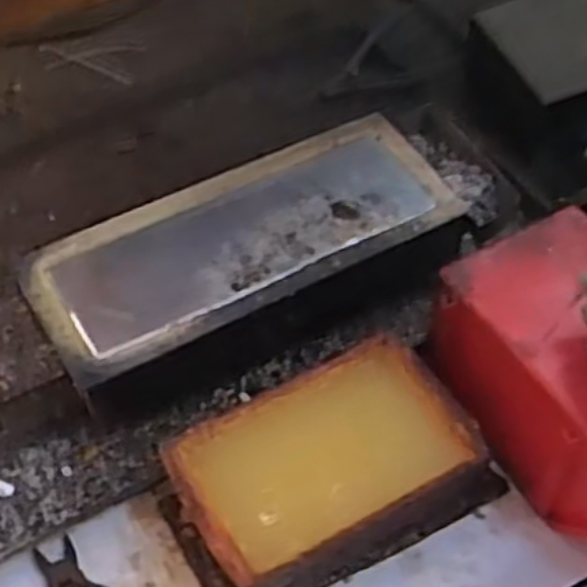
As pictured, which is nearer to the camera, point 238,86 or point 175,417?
point 175,417

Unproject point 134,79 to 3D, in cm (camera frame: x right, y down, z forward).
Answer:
(-16.7, -22.3, 101.2)

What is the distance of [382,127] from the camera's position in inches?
31.61

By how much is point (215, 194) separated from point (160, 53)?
14.05 inches

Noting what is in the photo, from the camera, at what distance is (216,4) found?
1106 mm

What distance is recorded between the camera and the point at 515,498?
655 mm

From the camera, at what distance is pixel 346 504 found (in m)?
0.60

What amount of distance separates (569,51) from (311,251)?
36.0 cm

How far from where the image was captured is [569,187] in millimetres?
857

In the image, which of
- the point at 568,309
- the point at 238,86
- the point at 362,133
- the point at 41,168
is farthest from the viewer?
the point at 238,86

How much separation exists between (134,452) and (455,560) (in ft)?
0.85

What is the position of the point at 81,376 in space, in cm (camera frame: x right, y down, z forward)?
(-15.0, 6.1, 64.8)

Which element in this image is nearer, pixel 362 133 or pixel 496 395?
pixel 496 395

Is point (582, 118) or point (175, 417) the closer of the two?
point (175, 417)

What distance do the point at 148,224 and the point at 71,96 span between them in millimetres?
330

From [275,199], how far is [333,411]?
0.20 m

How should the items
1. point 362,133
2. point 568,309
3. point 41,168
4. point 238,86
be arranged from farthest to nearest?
point 238,86, point 41,168, point 362,133, point 568,309

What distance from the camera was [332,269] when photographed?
69.9 centimetres

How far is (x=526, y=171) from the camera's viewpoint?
36.32 inches

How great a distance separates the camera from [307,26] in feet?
3.45

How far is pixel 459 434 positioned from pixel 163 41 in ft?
2.09

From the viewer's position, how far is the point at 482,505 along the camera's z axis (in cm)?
65.5

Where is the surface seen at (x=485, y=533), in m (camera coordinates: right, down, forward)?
(0.143, 0.179, 0.642)
